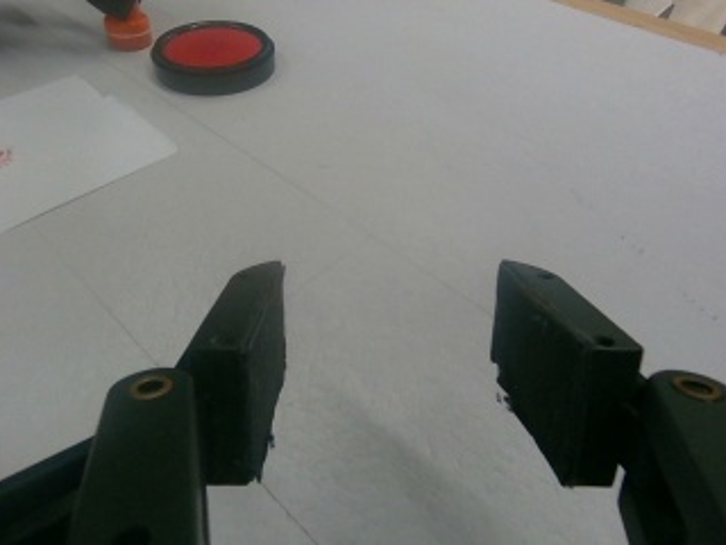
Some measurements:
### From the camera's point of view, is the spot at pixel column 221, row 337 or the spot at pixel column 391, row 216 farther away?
The spot at pixel column 391, row 216.

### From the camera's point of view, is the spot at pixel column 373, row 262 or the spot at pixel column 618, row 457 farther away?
The spot at pixel column 373, row 262.

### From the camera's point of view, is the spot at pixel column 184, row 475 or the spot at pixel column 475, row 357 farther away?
The spot at pixel column 475, row 357.

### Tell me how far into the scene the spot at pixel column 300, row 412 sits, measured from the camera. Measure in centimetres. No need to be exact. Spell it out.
Fourteen centimetres.

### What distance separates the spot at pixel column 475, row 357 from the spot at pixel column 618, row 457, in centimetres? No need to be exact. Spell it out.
Nine centimetres.

